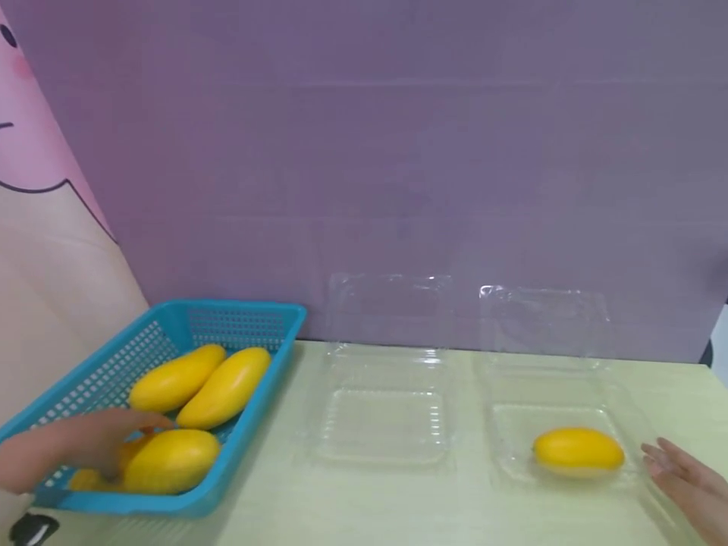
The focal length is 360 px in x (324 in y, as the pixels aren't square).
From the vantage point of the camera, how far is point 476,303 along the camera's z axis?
0.584m

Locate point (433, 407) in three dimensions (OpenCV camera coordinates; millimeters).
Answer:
(105, 226, 540)

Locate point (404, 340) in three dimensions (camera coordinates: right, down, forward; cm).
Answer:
(6.9, 12.6, 60.7)

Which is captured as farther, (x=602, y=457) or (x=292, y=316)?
(x=292, y=316)

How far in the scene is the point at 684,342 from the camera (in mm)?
553

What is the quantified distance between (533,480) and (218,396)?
435 millimetres

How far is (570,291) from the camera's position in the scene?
56.2 centimetres

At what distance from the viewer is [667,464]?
14.81 inches

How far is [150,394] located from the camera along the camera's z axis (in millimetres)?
531

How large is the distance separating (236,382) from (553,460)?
438 millimetres

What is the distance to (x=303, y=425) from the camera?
1.741ft

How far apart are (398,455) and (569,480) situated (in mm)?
215

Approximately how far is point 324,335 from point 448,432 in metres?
0.281

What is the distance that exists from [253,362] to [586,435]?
1.563 feet

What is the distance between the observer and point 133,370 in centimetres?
57.6

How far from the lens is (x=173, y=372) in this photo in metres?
0.559

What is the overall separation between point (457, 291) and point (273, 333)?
0.329 metres

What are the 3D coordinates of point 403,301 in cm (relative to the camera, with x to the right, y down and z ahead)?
(6.8, 5.4, 61.4)

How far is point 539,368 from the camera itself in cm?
55.1
